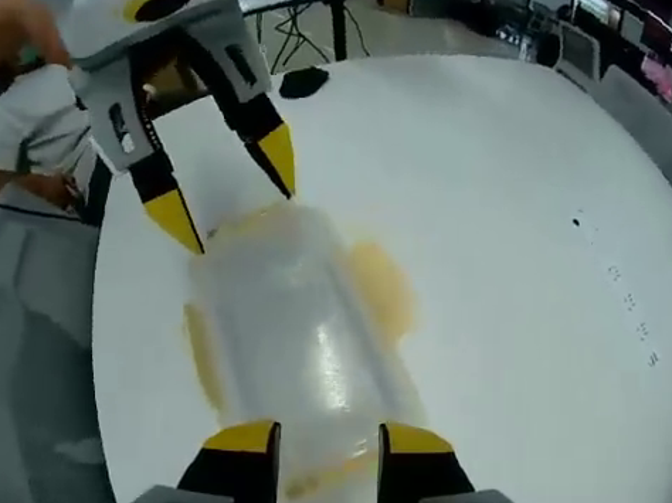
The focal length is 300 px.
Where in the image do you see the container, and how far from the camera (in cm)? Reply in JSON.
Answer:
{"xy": [295, 335], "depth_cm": 23.6}

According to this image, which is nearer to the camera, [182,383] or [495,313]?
[182,383]

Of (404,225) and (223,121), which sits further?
(223,121)

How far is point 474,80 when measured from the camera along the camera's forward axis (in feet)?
1.619

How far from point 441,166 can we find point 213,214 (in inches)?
10.76

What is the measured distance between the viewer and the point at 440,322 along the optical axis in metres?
0.238

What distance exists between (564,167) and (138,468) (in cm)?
64.8

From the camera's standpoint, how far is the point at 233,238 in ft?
0.955

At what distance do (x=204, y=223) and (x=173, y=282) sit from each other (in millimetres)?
75

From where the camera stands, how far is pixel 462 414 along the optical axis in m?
0.194

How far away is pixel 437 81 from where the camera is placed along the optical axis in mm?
476

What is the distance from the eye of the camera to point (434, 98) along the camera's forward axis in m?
0.437

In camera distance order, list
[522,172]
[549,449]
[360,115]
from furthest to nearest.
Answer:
[360,115]
[522,172]
[549,449]

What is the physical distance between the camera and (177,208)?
0.147m

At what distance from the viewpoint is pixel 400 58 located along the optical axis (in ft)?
1.770

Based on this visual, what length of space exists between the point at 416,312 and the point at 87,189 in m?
0.847

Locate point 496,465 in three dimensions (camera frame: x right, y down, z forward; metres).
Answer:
(0.132, 0.166, 0.167)

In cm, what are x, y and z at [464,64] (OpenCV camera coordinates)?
(29.4, -43.4, 54.1)
